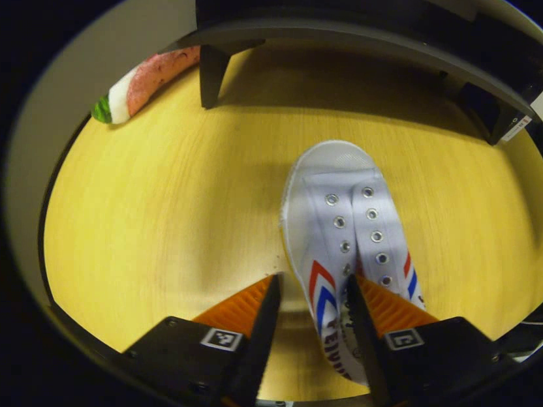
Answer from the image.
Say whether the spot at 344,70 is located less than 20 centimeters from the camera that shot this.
no
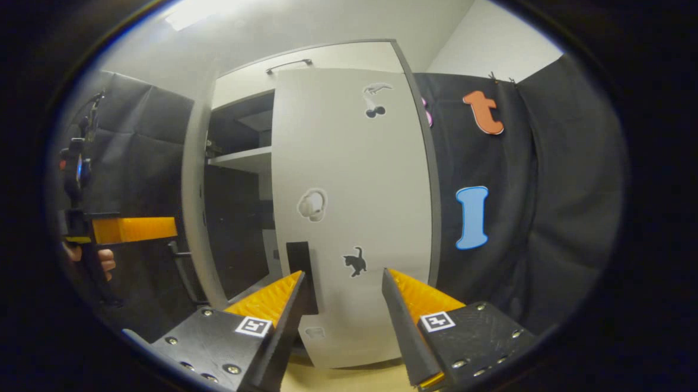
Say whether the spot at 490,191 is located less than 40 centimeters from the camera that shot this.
no
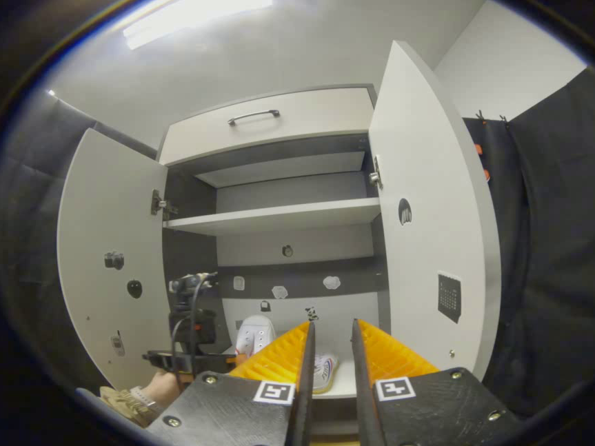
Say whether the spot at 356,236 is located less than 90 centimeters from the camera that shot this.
yes
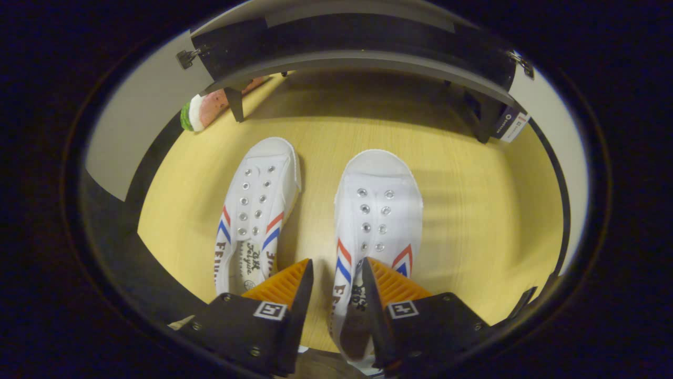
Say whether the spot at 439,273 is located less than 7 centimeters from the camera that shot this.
no
